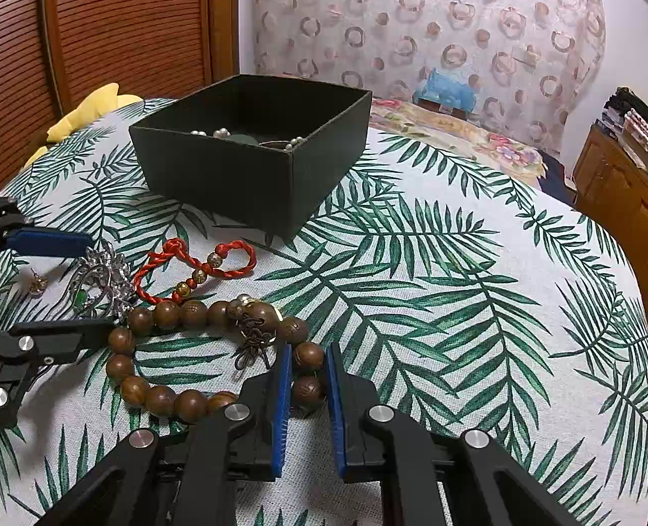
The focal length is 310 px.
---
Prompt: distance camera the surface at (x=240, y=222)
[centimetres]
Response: 18.4 cm

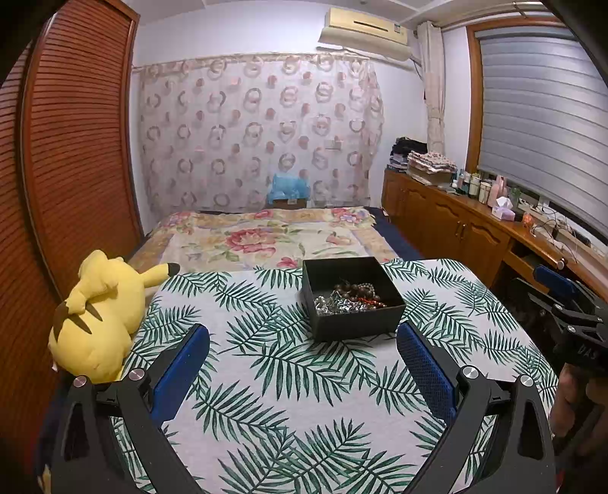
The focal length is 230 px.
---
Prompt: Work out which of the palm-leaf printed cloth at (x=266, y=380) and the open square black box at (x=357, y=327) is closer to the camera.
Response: the palm-leaf printed cloth

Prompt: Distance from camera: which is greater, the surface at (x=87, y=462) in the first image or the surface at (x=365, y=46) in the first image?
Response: the surface at (x=365, y=46) in the first image

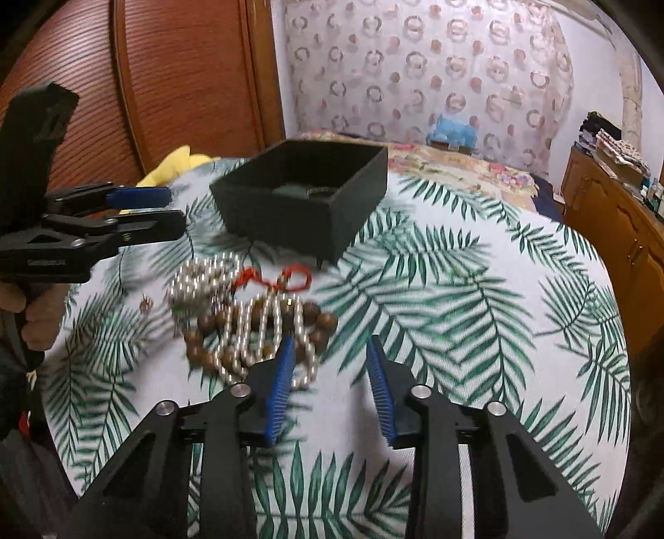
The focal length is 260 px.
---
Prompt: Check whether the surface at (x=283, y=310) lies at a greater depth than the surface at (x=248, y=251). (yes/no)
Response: no

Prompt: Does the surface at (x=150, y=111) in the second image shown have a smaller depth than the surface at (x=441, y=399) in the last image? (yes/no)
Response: no

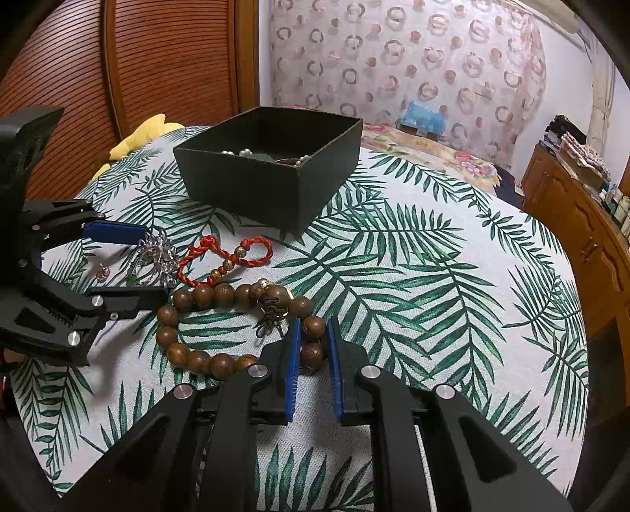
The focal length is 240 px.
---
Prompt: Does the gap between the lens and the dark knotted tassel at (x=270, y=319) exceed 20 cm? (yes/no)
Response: no

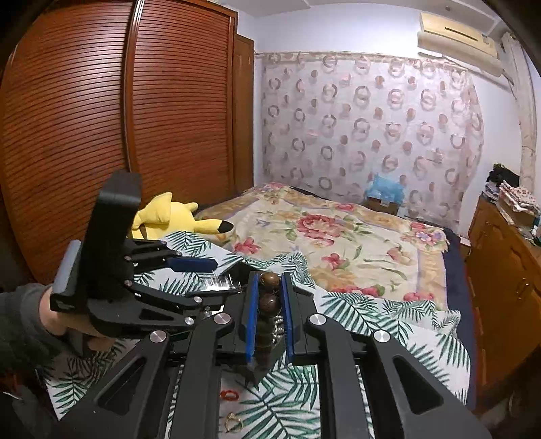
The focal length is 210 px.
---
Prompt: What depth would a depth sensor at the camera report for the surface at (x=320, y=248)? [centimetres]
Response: 93.7 cm

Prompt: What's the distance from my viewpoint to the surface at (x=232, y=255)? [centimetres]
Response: 42.0 cm

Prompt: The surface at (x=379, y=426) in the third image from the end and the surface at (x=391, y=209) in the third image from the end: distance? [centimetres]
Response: 20.3 cm

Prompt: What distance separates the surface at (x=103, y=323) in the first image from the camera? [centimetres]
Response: 11.5 cm

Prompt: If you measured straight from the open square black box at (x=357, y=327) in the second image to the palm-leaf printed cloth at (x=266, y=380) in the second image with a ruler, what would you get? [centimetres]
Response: 13.9 cm

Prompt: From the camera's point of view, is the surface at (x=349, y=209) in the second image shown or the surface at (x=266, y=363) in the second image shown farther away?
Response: the surface at (x=349, y=209) in the second image shown

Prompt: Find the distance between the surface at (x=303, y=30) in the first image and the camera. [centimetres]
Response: 168.4 cm

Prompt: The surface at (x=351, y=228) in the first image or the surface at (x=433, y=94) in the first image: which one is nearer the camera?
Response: the surface at (x=351, y=228) in the first image

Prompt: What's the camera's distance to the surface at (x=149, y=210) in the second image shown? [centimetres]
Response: 196.0 cm

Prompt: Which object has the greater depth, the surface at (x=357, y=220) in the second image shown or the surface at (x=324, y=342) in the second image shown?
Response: the surface at (x=357, y=220) in the second image shown

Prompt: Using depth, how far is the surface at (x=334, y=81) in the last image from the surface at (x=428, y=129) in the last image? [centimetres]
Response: 98.7 cm

